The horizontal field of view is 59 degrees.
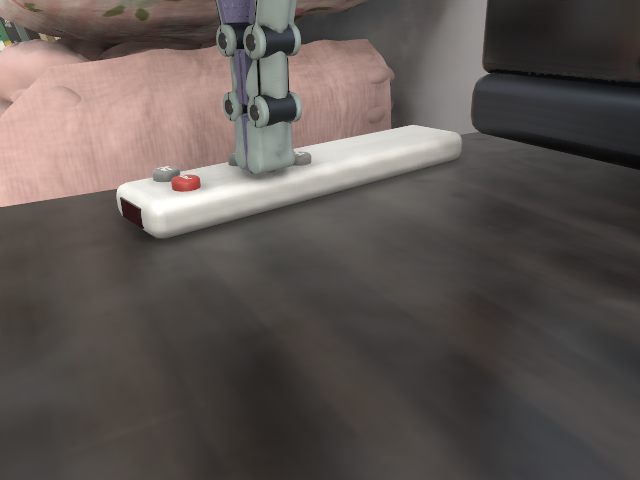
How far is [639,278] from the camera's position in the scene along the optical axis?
0.220 metres

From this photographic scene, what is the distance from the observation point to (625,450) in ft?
0.445

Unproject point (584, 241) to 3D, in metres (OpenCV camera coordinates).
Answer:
(0.120, 0.001, 0.255)

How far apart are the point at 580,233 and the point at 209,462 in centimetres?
20.5

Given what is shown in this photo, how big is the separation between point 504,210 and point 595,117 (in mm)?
72

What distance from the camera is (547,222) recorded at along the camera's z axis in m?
0.279

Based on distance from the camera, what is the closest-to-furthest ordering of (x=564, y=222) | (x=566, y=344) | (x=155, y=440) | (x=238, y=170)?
(x=155, y=440)
(x=566, y=344)
(x=564, y=222)
(x=238, y=170)

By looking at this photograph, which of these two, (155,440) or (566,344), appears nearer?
(155,440)

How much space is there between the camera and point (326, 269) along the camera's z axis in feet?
0.767

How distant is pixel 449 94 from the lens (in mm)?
754

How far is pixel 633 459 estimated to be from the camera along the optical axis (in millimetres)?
133

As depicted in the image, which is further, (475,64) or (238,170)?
(475,64)

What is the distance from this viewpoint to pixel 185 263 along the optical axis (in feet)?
0.795

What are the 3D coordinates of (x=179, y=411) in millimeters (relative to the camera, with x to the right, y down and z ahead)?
(-38, 46, 152)

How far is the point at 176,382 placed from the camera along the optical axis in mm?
164

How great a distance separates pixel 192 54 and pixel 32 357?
1.769ft

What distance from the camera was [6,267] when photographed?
0.795 ft

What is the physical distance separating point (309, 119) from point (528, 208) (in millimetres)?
429

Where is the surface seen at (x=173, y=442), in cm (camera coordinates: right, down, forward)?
(-3.7, 5.1, 14.2)

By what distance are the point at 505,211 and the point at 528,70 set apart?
10.9 cm

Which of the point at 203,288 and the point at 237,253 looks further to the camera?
the point at 237,253

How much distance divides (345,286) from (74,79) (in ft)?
1.640

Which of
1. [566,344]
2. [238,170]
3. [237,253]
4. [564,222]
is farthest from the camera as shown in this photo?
[238,170]
